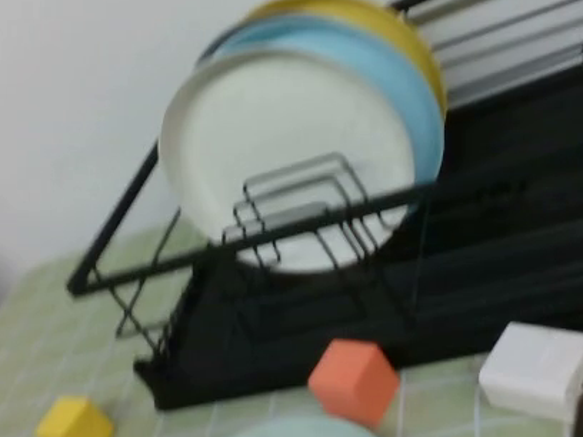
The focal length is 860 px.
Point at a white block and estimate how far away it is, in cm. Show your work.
Position in the image: (537, 369)
Endpoints: (535, 415), (552, 328)
Span in the image = √((552 - 535)² + (415 - 328)²) = 89 px
Physical span ≈ 4.9 cm
Distance = focal length · physical span / span in the image = 860 · 4.9 / 89 = 47.3 cm
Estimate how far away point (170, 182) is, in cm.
64.8
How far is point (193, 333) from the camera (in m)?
0.67
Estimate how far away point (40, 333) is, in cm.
81.8
